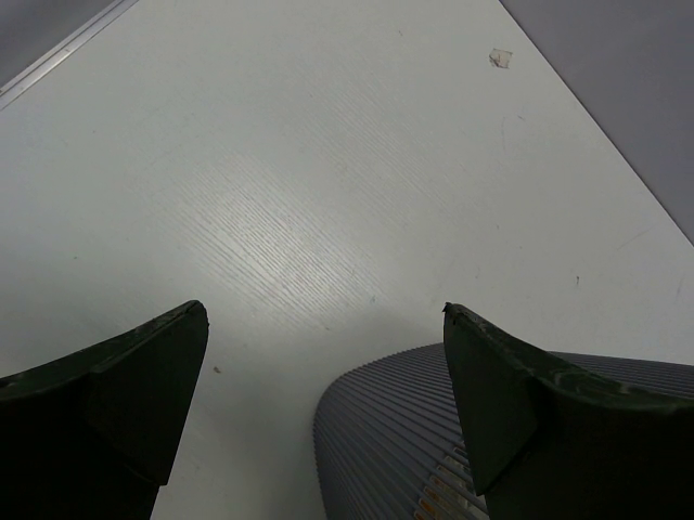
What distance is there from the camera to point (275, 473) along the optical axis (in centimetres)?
36.6

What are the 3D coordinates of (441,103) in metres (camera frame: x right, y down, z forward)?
(0.107, -0.167, 0.440)

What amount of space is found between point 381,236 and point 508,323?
17.3 cm

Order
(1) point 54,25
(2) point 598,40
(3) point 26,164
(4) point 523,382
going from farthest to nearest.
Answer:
(2) point 598,40, (1) point 54,25, (3) point 26,164, (4) point 523,382

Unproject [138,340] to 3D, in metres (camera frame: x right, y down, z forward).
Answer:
(-0.049, 0.019, 0.104)

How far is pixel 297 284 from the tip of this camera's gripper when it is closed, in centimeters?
23.4

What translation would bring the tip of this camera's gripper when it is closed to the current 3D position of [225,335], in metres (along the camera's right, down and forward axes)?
(-0.090, 0.043, 0.209)

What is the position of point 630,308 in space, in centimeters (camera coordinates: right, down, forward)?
(35.8, 5.4, 51.6)

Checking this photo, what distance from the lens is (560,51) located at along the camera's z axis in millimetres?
472

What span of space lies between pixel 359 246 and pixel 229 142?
14.9 cm

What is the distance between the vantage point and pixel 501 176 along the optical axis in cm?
46.1

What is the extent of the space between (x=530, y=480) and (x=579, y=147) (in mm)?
519

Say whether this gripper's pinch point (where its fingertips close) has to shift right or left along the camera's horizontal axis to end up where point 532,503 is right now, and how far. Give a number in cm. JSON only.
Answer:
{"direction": "right", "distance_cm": 4.3}

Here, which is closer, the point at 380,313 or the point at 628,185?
the point at 380,313

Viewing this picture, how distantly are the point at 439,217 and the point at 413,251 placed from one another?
0.047 meters

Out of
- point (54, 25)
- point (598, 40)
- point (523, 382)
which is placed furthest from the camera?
point (598, 40)

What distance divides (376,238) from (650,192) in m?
0.388

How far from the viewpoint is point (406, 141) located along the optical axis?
424 mm

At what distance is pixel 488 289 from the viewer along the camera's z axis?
44.8 centimetres

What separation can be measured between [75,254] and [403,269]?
0.282m

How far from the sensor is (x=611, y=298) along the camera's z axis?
0.506 meters

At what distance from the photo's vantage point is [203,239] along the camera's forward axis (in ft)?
1.169

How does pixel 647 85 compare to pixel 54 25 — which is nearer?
pixel 54 25

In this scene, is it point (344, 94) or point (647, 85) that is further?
point (647, 85)

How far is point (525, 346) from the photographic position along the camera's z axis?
100mm

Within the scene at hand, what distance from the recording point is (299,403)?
376 mm

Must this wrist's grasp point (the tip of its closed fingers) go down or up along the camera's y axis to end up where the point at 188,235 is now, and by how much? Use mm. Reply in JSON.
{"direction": "up", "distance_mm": 40}
